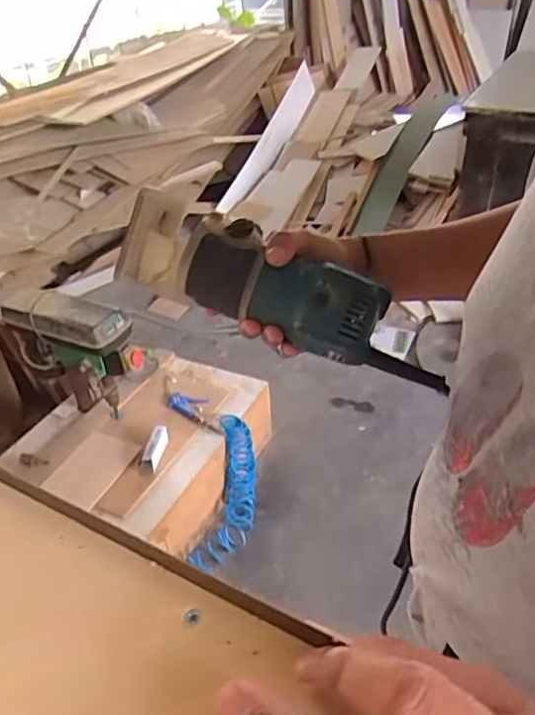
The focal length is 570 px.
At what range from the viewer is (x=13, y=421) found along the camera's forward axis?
2.008 meters

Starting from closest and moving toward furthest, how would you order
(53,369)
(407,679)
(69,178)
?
(407,679) → (53,369) → (69,178)

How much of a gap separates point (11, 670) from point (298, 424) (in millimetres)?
1834

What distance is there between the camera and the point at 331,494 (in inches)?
71.68

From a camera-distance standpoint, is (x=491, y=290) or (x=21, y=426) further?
(x=21, y=426)

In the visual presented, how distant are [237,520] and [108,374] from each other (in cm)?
56.3

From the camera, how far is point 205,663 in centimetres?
18.6

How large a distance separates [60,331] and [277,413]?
813 millimetres

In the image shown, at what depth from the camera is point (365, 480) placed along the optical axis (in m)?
1.870

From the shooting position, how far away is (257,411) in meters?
1.879

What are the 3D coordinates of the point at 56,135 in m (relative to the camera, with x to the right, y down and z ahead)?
(-0.893, -0.941, 2.429)

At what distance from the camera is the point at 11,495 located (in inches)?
9.90

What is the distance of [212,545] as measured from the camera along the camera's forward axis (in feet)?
5.204

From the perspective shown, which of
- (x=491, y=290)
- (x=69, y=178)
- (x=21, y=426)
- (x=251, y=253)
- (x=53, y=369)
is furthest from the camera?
(x=69, y=178)

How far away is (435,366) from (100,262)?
162.3cm

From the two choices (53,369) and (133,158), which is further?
(133,158)

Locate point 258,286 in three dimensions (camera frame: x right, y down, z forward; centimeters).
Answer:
(-0.8, -5.8, 46.8)

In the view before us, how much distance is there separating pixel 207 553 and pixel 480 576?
4.399ft

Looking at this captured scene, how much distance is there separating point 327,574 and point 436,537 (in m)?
1.286

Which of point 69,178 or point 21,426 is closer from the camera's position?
point 21,426

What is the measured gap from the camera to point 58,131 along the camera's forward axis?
7.943ft

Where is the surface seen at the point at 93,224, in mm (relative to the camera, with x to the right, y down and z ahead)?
(-758, -579, 2496)

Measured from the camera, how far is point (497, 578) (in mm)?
312
